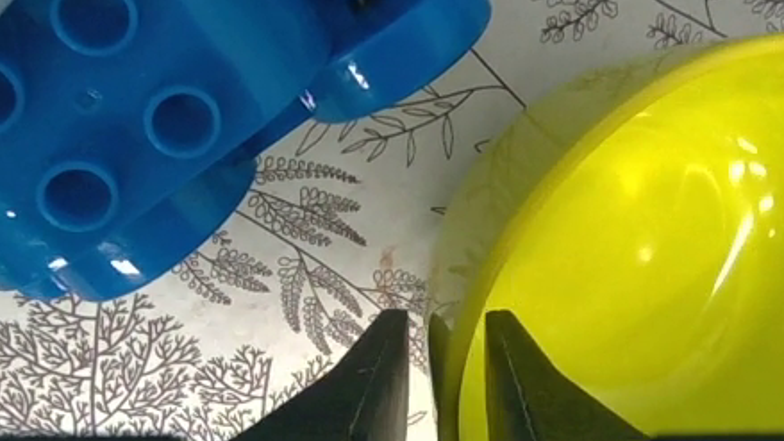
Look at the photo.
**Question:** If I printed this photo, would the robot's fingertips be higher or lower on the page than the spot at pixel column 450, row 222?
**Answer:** lower

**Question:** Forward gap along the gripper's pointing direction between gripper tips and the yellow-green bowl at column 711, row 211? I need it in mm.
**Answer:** 33

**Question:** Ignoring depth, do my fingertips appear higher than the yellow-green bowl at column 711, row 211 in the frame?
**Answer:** no

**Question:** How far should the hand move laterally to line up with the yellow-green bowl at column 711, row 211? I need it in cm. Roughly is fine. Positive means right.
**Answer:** 6

